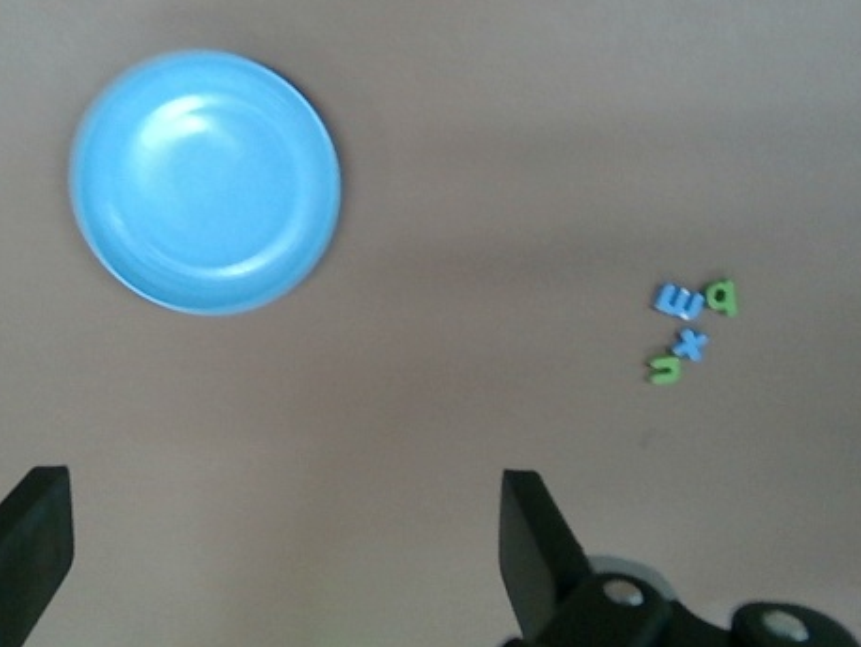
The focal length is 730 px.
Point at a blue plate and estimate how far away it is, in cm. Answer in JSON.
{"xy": [205, 181], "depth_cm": 57.2}
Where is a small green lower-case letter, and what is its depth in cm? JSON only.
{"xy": [666, 367], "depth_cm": 62.8}
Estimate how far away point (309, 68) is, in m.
0.564
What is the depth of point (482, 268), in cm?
60.4
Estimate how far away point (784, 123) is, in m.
0.593
